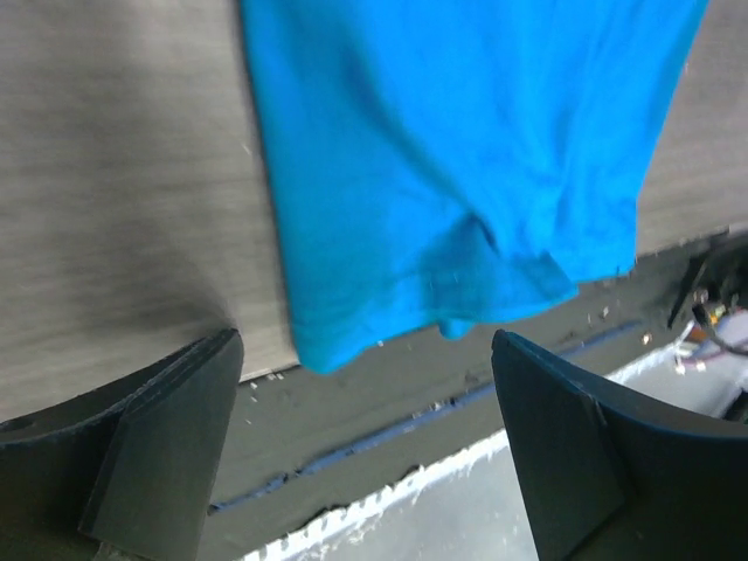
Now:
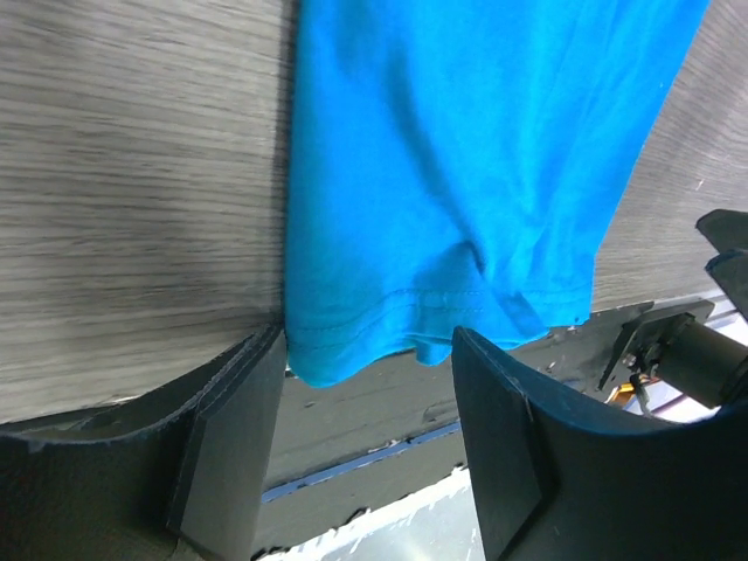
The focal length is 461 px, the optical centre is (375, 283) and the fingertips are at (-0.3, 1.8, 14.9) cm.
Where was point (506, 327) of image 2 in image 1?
[527, 295]
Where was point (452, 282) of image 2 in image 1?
[461, 258]
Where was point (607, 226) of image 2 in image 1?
[647, 164]
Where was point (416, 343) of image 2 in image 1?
[436, 317]
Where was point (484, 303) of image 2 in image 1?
[497, 275]
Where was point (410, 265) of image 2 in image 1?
[415, 248]
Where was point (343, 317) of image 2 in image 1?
[345, 308]
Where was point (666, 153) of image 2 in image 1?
[721, 66]
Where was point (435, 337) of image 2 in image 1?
[450, 312]
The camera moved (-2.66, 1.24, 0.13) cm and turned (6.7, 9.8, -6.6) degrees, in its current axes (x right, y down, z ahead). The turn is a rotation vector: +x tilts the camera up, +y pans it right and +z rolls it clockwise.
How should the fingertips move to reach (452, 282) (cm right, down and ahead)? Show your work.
Same point in image 1: (461, 258)
Lens distortion: small
Corrected for the turn = (461, 258) rotated by (-6.7, -9.8, 6.6) degrees = (380, 317)
Parallax in x = 380 - 452 = -72 px
Pixels from centre = 380 - 375 = 5 px
Depth = (focal length * move right - pixels from centre * move ahead) / parallax = (461 * (-2.66) - 5 * 0.13) / (-72) = (-1226.26 - 0.65) / (-72) = -1226.91 / (-72) = 17.0 cm
Right of the camera = (x - centre x) * depth / focal length = (452 - 375) * 17.0 / 461 = 2.8 cm
Down from the camera = (y - centre y) * depth / focal length = (282 - 283) * 17.0 / 461 = 0.0 cm
Offset = (right, down, depth) - fingertips = (2.8, 0.0, 17.0) - (-0.3, 1.8, 14.9) = (3.1, -1.8, 2.1) cm
Between the fingers? no
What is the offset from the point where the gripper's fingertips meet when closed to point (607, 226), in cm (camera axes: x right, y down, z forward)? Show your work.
Same point in image 1: (647, 164)
Lens distortion: small
Corrected for the turn = (647, 164) rotated by (-6.7, -9.8, 6.6) degrees = (553, 252)
Parallax in x = 553 - 607 = -54 px
Pixels from centre = 553 - 375 = 178 px
Depth = (focal length * move right - pixels from centre * move ahead) / parallax = (461 * (-2.66) - 178 * 0.13) / (-54) = (-1226.26 - 23.14) / (-54) = -1249.4 / (-54) = 23.1 cm
Right of the camera = (x - centre x) * depth / focal length = (607 - 375) * 23.1 / 461 = 11.6 cm
Down from the camera = (y - centre y) * depth / focal length = (226 - 283) * 23.1 / 461 = -2.9 cm
Offset = (right, down, depth) - fingertips = (11.6, -2.9, 23.1) - (-0.3, 1.8, 14.9) = (11.9, -4.7, 8.2) cm
Between the fingers? no
